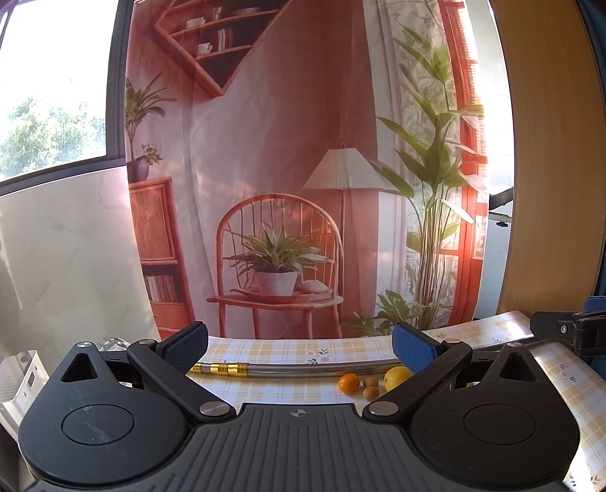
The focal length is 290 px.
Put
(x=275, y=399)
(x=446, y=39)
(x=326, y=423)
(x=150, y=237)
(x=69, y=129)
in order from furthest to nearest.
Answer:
(x=69, y=129) > (x=150, y=237) > (x=446, y=39) > (x=275, y=399) > (x=326, y=423)

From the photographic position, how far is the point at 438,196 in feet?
2.674

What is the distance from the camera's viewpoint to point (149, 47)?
743 millimetres

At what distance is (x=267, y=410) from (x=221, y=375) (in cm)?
54.1

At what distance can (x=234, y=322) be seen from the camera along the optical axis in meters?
0.995

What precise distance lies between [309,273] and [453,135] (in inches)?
25.40

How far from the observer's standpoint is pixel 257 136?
31.99 inches

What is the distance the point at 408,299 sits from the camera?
0.916m

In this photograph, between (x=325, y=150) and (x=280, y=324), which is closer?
(x=325, y=150)

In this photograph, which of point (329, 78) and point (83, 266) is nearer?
point (329, 78)

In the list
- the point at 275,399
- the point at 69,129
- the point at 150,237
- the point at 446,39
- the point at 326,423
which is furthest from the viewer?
the point at 69,129

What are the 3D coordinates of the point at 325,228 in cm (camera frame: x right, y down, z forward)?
(6.8, -5.4, 87.7)

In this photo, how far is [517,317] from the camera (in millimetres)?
629

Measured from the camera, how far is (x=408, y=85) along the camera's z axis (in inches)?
28.76

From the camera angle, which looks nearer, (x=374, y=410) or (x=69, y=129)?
(x=374, y=410)

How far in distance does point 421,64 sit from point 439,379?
93.6 cm

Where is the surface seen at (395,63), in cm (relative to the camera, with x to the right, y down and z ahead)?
(28.2, -56.0, 71.4)

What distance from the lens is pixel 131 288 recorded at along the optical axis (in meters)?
1.156

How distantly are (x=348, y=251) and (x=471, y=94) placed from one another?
0.674 m

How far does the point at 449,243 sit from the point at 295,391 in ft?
2.202

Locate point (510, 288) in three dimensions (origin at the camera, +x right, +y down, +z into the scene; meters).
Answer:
(0.632, 0.123, 0.699)

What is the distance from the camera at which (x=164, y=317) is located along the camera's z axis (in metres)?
1.008

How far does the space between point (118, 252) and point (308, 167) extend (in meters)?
0.913
